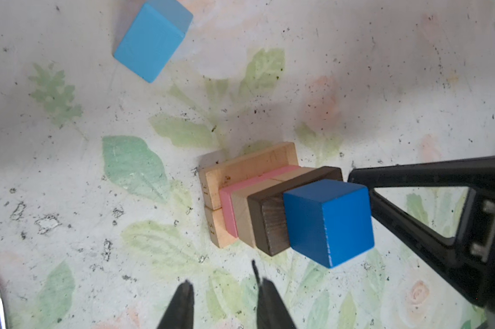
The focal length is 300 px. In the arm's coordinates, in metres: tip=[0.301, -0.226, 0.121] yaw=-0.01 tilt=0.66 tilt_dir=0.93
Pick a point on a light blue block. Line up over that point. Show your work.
Light blue block: pixel (151, 34)
Spot straight below the gripper: (155, 225)
Offset right in the image ≈ -0.008 m
Offset up in the image ≈ 0.109 m
Image right, in the arm's axes = (cos(yaw), sin(yaw)) = (cos(-0.01), sin(-0.01)) = (1.000, -0.010)
Image up, in the arm's axes = (-sin(yaw), cos(yaw)) = (0.010, 1.000)
Move = offset right × image right + offset up × image up = -0.008 × (1.000, -0.010) + 0.109 × (0.010, 1.000) = (-0.007, 0.109) m
New position = tip + move = (0.301, -0.226) + (-0.007, 0.109) = (0.294, -0.117) m
Distance to move = √((-0.007)² + 0.109²) = 0.109 m
Lined up to begin with (within 0.02 m)? 0.109 ≥ 0.02, so no
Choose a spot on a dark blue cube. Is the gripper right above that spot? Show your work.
Dark blue cube: pixel (329, 222)
Spot straight below the gripper: (155, 225)
Offset right in the image ≈ 0.059 m
Offset up in the image ≈ 0.015 m
Image right, in the arm's axes = (cos(yaw), sin(yaw)) = (cos(-0.01), sin(-0.01)) = (1.000, -0.010)
Image up, in the arm's axes = (-sin(yaw), cos(yaw)) = (0.010, 1.000)
Move = offset right × image right + offset up × image up = 0.059 × (1.000, -0.010) + 0.015 × (0.010, 1.000) = (0.059, 0.014) m
New position = tip + move = (0.301, -0.226) + (0.059, 0.014) = (0.360, -0.212) m
Distance to move = √(0.059² + 0.014²) = 0.061 m
Lined up (within 0.02 m)? 0.061 ≥ 0.02, so no
